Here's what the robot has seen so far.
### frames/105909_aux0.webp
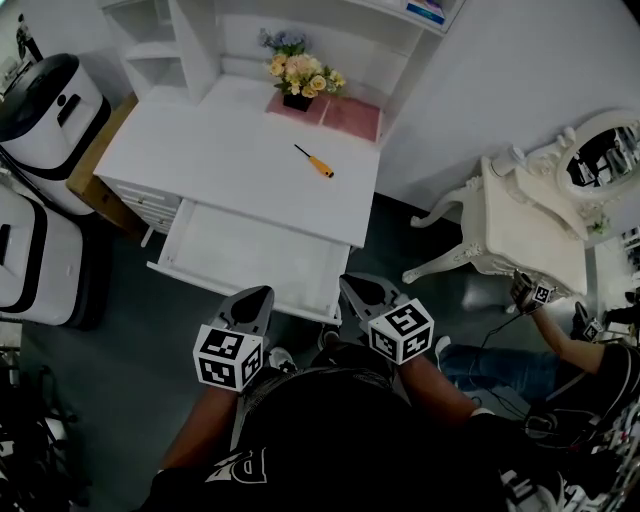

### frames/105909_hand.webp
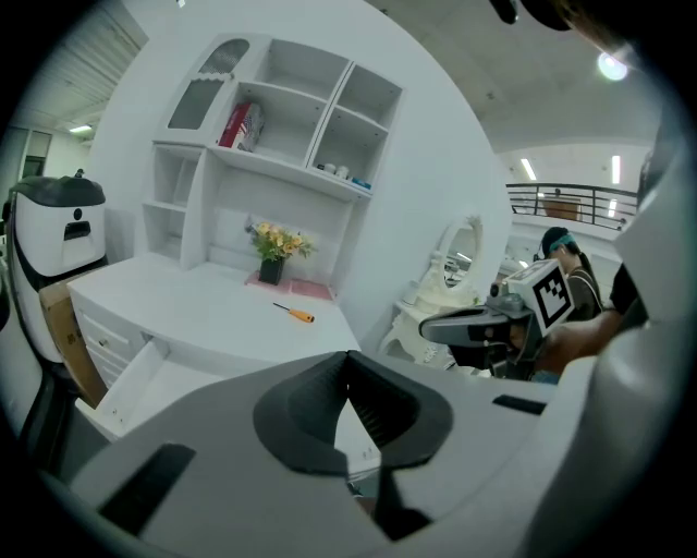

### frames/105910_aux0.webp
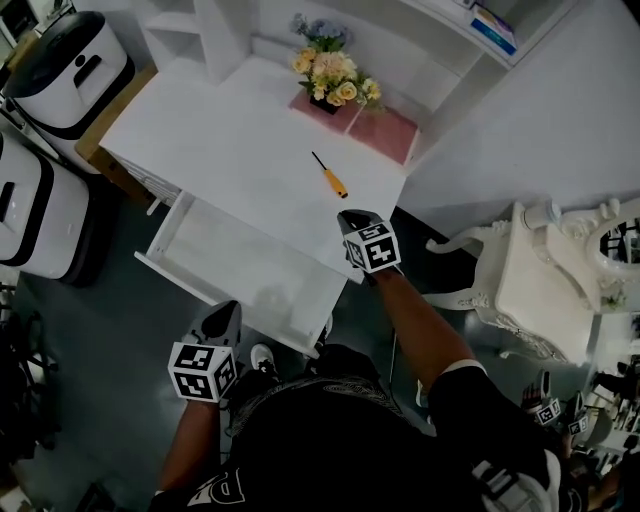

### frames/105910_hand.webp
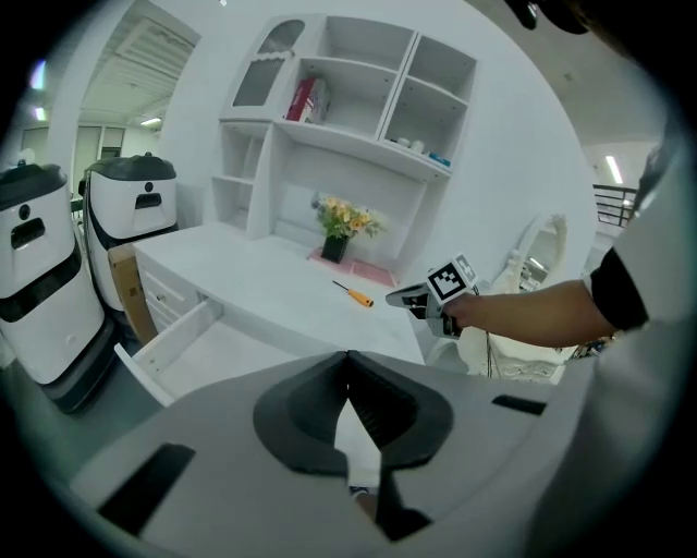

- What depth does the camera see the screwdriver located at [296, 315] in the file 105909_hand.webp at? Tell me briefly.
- The camera is 56.1 centimetres from the screwdriver located at [296, 315] in the file 105909_hand.webp.
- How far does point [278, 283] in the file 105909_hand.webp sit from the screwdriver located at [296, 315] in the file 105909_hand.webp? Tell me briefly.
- roughly 26.6 centimetres
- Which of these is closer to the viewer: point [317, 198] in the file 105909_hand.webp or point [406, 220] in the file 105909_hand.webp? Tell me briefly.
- Going with point [317, 198] in the file 105909_hand.webp.
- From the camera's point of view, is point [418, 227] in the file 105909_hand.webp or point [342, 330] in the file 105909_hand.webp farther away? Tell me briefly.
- Point [418, 227] in the file 105909_hand.webp is more distant.
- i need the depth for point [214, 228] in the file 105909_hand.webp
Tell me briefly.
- 70.7 centimetres from the camera.
